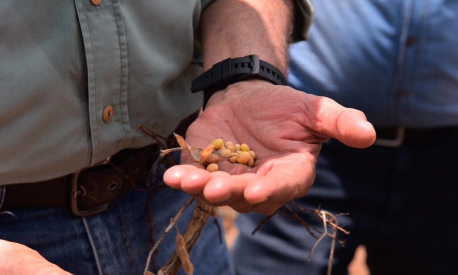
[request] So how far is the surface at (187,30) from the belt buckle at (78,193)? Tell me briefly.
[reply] About 16.7 cm, straight-line.
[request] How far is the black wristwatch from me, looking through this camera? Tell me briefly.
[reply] 66.3 cm or so.
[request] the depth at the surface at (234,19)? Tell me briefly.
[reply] Depth: 70.9 cm.
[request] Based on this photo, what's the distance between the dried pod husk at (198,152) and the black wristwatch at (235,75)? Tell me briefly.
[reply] roughly 10.9 cm
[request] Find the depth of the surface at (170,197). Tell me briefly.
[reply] Close to 74.4 cm.
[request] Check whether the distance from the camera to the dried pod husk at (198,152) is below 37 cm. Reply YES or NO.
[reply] NO.
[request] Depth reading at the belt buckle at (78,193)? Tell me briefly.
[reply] Somewhere near 65.2 cm.
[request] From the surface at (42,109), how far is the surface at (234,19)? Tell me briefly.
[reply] Best guess: 20.8 cm.
